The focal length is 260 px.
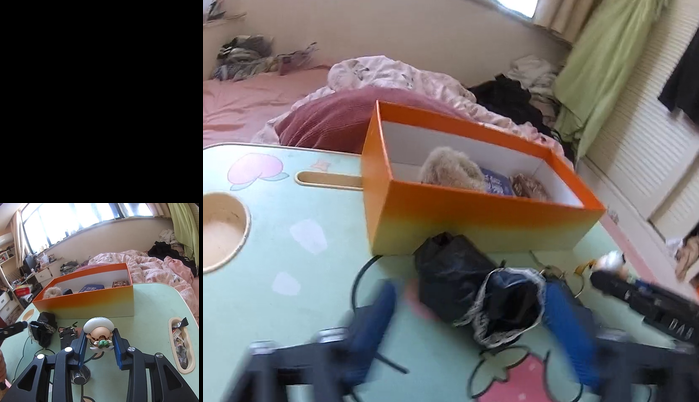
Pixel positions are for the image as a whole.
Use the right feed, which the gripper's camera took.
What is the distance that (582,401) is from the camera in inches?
4.92

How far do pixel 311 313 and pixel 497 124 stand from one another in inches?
28.27

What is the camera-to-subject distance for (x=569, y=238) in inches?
10.15

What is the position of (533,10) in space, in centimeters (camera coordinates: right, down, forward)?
(43.2, -108.1, 110.2)

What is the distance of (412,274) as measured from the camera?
179 mm

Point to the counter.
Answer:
(220, 313)

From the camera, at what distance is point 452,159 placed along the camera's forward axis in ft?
0.604

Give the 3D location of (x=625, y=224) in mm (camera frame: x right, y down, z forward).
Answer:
(731, 90, 909)

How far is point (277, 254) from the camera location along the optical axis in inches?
5.85

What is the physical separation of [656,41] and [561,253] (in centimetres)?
123.1

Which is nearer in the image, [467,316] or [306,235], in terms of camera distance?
[467,316]

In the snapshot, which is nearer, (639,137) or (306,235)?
(306,235)

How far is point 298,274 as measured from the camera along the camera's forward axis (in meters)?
0.144

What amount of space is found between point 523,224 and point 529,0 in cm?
153.4

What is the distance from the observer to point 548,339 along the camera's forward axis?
0.548 feet

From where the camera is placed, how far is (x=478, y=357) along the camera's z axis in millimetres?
142

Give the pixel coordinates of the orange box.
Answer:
(471, 209)

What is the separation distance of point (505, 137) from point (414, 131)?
0.113m

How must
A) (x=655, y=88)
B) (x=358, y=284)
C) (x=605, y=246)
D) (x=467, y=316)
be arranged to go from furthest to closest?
(x=655, y=88)
(x=605, y=246)
(x=358, y=284)
(x=467, y=316)
